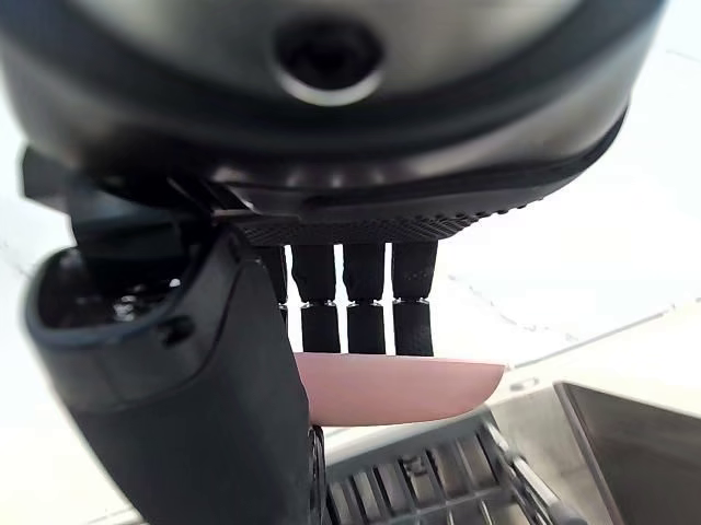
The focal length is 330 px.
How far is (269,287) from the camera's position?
0.069 meters

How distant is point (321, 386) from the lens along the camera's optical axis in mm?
103

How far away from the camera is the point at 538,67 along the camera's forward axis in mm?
42

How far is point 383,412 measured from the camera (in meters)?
0.107

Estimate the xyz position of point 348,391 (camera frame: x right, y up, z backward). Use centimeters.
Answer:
(0.0, -3.7, -10.4)

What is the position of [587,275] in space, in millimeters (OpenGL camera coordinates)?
(345, -1, -476)

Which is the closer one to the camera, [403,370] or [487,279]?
[403,370]

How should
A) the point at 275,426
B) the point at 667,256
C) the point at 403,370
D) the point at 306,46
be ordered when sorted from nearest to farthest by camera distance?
1. the point at 306,46
2. the point at 275,426
3. the point at 403,370
4. the point at 667,256

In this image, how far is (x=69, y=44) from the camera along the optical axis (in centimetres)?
3.8

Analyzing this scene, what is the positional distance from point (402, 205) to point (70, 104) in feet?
0.166

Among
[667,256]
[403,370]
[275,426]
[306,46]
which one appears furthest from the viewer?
[667,256]

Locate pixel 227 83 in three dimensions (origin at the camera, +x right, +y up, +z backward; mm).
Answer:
(-16, 25, -43)

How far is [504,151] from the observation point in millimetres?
53

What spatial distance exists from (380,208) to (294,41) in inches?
1.17

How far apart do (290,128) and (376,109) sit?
0.012 meters

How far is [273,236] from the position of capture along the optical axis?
0.262ft

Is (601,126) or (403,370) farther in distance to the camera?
(403,370)

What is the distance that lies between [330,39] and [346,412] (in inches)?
3.87

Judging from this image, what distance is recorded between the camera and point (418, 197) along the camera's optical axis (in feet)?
0.193

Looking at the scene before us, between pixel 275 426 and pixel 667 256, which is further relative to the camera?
pixel 667 256

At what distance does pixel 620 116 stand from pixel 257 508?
0.097m

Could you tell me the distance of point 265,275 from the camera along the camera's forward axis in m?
0.068

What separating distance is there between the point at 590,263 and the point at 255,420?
1.820 feet
